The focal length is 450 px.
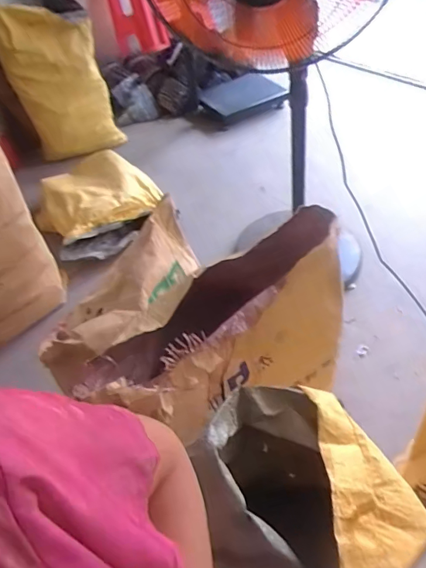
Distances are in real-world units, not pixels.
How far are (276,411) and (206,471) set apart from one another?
135mm

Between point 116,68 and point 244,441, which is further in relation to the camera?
point 116,68

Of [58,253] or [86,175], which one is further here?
[86,175]

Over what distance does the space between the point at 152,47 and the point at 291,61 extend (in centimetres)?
154.1

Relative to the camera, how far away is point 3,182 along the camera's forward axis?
117.2cm

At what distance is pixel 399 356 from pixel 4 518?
1.286m

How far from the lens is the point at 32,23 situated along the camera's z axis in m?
1.632

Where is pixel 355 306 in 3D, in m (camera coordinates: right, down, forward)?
(0.447, 0.071, 1.412)

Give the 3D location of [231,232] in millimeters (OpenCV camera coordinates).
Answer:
(79, -220, 1934)

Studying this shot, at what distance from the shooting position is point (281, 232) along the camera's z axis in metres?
0.710

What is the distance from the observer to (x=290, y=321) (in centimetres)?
67.6

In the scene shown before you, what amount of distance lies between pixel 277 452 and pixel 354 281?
893 millimetres

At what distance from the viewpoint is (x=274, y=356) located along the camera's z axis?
718 mm

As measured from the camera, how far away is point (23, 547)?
0.588ft

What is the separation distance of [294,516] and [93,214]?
111.9 cm

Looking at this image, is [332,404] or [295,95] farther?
[295,95]

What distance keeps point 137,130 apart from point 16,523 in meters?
2.315

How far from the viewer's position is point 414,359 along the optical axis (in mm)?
1281

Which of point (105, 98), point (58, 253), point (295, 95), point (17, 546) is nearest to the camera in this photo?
point (17, 546)

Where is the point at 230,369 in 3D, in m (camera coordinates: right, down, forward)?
(0.026, 0.126, 0.664)

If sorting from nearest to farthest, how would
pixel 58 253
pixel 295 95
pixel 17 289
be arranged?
pixel 295 95, pixel 17 289, pixel 58 253

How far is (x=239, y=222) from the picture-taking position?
6.272ft

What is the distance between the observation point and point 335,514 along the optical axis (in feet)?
1.601
